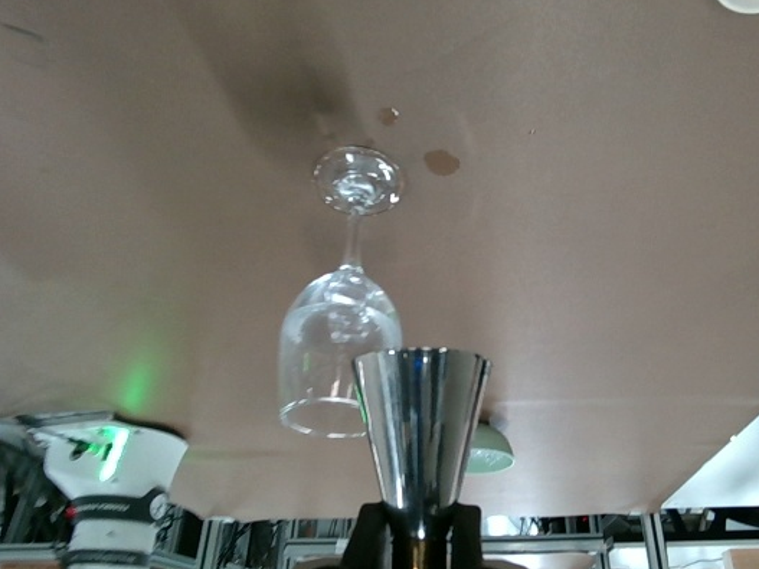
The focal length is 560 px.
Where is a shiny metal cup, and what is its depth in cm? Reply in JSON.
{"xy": [422, 395], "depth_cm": 14.0}
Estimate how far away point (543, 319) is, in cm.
61.3
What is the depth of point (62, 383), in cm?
74.9
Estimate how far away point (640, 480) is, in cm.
122.1
